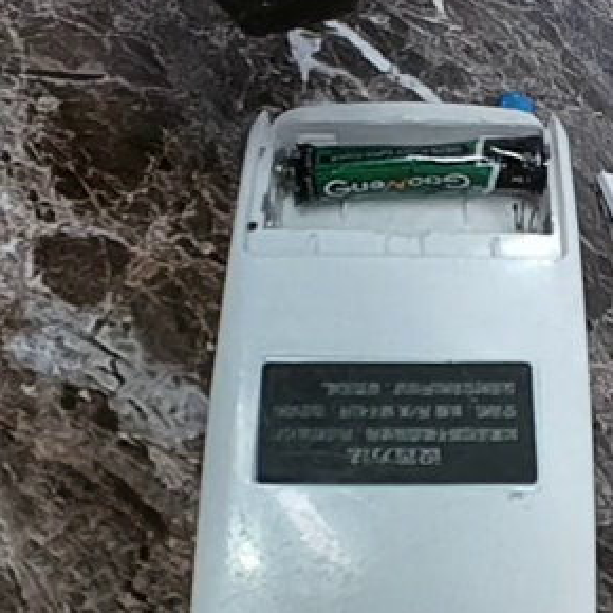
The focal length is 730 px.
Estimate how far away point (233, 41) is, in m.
0.156
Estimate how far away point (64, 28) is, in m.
0.139
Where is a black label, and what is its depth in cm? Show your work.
Location: (339, 421)
Endpoints: (261, 422), (533, 424)
Apparent size = sqrt((533 - 261)**2 + (424 - 422)**2) = 272 px
True size ~ 3.6 cm
Depth = focal length * true size / apparent size = 730 * 3.6 / 272 = 9.7 cm
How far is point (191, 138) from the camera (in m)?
0.140
